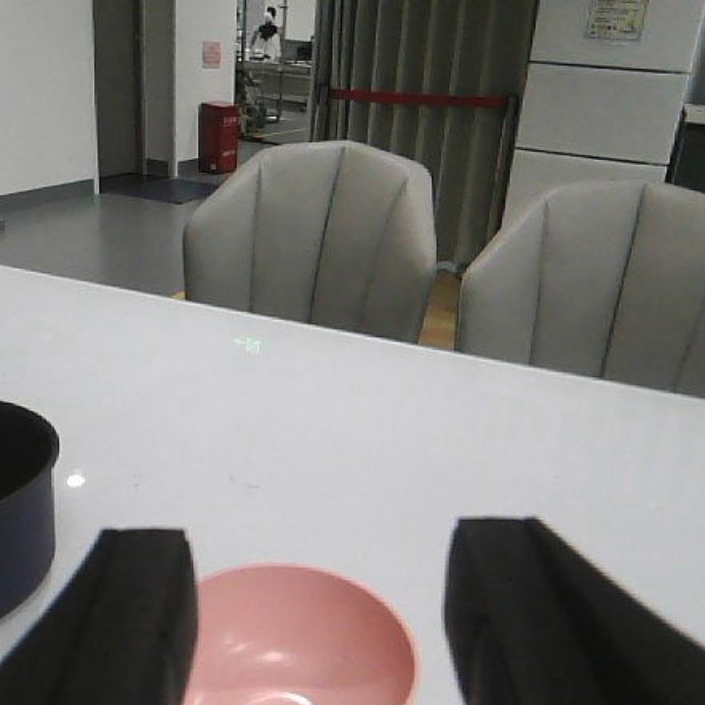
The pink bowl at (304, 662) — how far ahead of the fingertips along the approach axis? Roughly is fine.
25 centimeters
